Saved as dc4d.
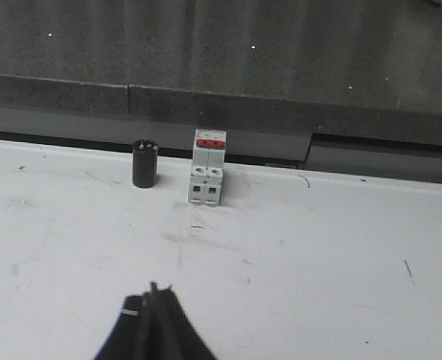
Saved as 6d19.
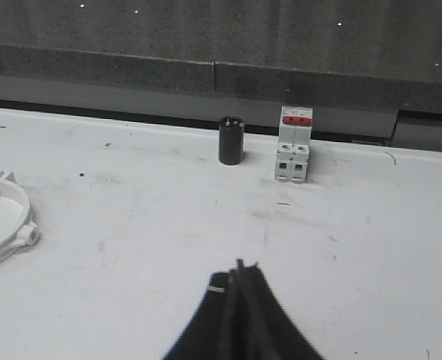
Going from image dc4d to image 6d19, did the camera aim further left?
yes
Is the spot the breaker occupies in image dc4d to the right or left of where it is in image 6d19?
left
